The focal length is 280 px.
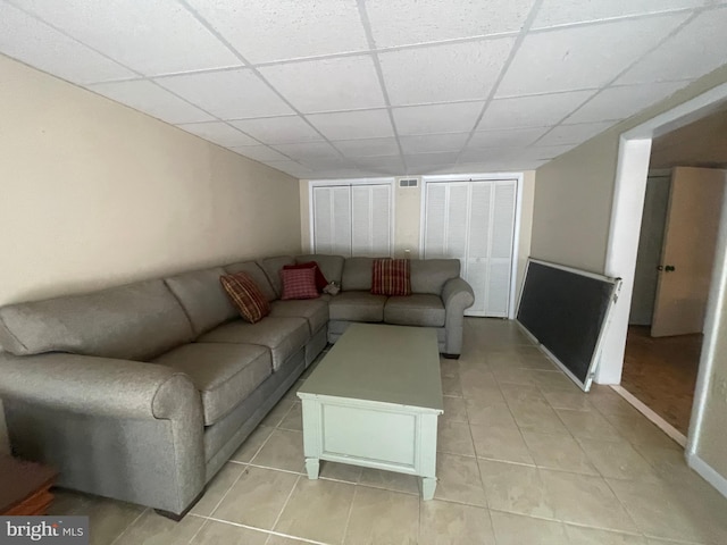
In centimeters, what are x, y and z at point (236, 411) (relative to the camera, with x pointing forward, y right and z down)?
(152, -68, 75)

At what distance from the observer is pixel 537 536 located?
1149 mm

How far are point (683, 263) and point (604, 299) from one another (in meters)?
2.09

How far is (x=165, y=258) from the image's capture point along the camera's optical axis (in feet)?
7.09

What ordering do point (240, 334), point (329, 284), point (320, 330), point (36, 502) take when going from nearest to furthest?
point (36, 502) < point (240, 334) < point (320, 330) < point (329, 284)

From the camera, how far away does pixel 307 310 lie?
8.38 ft

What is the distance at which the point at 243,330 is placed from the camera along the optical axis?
2.04m

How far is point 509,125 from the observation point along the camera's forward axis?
84.3 inches

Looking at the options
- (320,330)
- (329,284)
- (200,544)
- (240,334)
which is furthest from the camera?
(329,284)

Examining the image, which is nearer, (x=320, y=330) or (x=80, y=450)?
(x=80, y=450)

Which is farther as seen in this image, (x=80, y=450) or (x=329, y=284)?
(x=329, y=284)

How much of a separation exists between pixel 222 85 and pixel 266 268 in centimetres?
180

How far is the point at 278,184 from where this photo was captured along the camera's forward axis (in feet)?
12.1

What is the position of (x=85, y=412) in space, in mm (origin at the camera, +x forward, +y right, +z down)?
(1078, -1063, 537)

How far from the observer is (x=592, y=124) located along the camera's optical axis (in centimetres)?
213

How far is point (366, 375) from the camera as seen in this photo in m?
1.54

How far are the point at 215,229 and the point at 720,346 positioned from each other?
346cm

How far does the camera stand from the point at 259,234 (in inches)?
130

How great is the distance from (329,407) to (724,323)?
1.96 meters

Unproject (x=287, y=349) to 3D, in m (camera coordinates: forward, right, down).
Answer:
(1.97, -0.53, 0.54)

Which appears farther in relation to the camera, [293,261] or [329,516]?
[293,261]

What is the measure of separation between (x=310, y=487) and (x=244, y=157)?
298 centimetres

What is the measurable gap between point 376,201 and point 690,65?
3.11 meters
